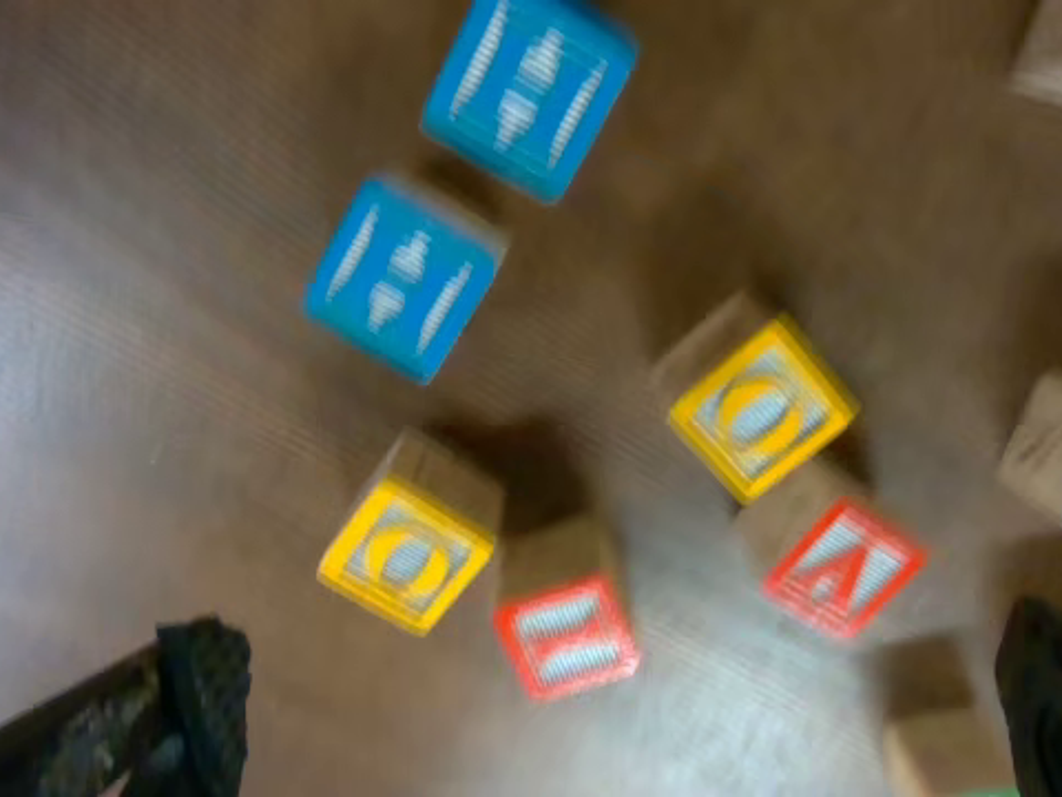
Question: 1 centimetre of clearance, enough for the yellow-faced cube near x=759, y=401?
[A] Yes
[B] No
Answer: [B] No

